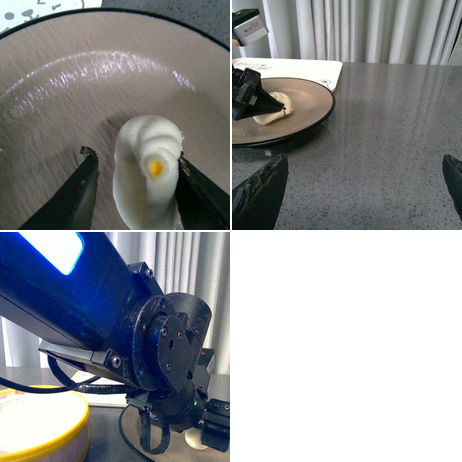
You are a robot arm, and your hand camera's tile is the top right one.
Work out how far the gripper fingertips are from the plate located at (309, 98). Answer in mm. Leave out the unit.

272

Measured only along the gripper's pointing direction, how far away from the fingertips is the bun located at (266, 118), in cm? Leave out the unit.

18.4

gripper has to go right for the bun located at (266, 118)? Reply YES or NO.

NO

